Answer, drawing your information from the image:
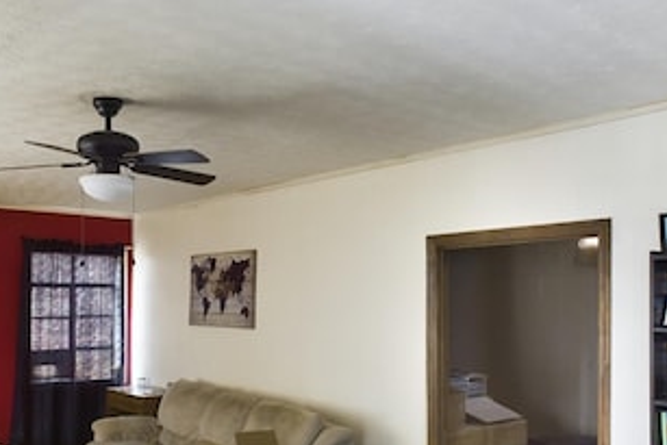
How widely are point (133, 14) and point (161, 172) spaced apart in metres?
1.02

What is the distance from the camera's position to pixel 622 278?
11.2 feet

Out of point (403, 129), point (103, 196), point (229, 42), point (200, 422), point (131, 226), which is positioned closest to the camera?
point (229, 42)

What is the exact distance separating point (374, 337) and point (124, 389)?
2777 mm

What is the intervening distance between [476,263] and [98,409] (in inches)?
142

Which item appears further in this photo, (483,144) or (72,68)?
(483,144)

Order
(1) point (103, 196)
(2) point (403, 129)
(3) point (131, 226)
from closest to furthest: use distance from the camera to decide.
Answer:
(1) point (103, 196) → (2) point (403, 129) → (3) point (131, 226)

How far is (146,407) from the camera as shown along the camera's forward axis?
576 cm

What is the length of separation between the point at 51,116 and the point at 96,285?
3.61m

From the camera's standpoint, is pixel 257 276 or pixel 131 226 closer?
pixel 257 276

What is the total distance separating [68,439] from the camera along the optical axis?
241 inches

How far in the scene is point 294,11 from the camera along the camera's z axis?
2216 mm

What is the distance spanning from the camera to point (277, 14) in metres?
2.23

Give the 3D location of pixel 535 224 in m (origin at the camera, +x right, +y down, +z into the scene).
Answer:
(0.97, 0.02, 3.74)

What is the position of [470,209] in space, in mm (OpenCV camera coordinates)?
(708, -58, 4024)

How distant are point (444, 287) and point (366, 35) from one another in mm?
2049

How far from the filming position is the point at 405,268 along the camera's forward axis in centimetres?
430

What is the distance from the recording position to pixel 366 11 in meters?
2.24

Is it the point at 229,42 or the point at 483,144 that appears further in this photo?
the point at 483,144

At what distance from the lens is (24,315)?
19.7ft

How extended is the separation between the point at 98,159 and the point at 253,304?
2.61m

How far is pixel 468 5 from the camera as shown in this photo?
2232 millimetres

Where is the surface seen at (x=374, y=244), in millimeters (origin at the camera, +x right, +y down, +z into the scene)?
(233, 141, 4485)
